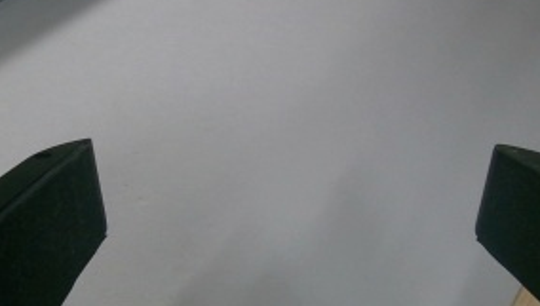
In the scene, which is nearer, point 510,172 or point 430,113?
point 510,172

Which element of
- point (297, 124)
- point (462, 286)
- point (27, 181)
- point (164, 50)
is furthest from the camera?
point (164, 50)

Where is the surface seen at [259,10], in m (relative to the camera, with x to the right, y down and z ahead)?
(-0.006, -0.073, 0.216)

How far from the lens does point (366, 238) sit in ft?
0.480

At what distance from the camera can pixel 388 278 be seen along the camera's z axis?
0.138 meters

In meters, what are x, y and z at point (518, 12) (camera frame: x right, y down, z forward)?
(0.130, -0.074, 0.220)

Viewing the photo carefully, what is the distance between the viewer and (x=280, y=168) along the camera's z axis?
0.162 metres

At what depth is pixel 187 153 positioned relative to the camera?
0.541 ft

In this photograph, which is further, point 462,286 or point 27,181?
point 462,286

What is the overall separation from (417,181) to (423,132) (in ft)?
0.082

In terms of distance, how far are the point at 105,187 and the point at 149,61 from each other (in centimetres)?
6.7

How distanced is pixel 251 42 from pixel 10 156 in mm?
116

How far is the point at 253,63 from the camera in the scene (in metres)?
0.194

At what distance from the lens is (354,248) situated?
144mm

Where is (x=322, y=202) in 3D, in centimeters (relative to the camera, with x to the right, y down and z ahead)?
(1.9, 1.9, 15.4)

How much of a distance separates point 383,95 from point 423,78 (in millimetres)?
23

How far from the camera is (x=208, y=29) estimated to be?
20.7 centimetres

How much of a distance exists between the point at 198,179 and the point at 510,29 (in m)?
0.175

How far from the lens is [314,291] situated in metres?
0.135

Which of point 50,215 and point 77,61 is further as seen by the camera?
point 77,61

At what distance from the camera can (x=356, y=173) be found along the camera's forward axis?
6.35 inches

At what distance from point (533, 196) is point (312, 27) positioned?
0.156 m

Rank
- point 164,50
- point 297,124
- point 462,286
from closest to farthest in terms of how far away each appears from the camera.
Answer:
1. point 462,286
2. point 297,124
3. point 164,50
